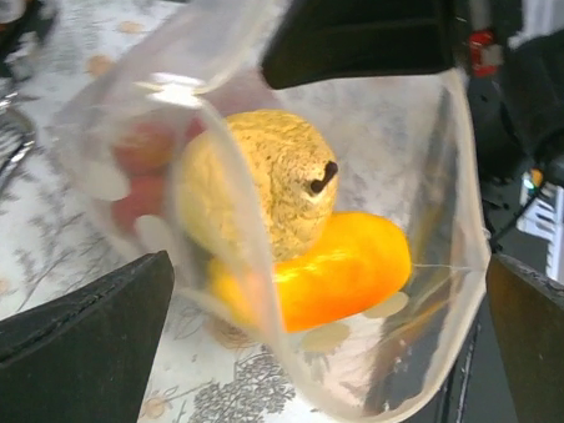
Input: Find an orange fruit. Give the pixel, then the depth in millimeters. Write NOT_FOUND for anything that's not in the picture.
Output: x=340, y=268, 261 mm
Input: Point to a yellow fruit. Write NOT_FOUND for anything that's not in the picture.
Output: x=271, y=186
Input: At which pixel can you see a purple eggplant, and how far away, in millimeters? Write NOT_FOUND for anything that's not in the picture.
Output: NOT_FOUND
